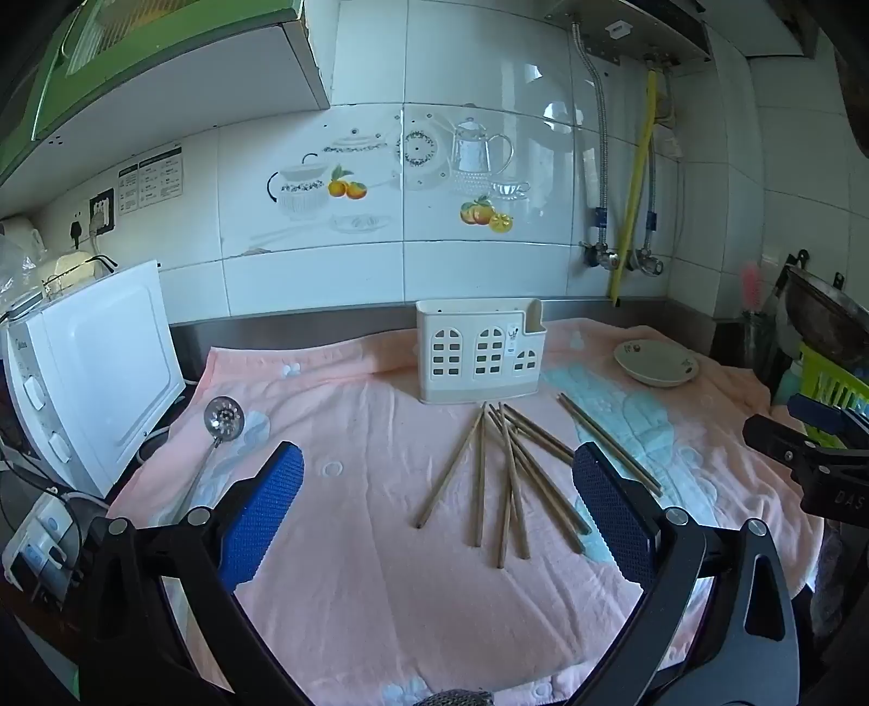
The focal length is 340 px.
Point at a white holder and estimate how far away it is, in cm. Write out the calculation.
Position in the image: (478, 353)
Opposite edges: (419, 353), (543, 347)
Apparent size = √((543 − 419)² + (353 − 347)²) = 124 px
Actual size ≈ 18.8 cm
Depth = focal length × actual size ÷ apparent size = 340 × 18.8 ÷ 124 = 51.5 cm
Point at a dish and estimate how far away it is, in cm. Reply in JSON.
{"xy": [655, 365], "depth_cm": 57.8}
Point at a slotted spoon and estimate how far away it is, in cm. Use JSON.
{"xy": [219, 428], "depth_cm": 38.4}
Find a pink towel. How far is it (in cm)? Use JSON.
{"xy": [353, 569], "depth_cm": 24.1}
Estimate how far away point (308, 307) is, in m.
0.558
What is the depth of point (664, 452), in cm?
36.6
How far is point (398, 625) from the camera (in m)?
0.193
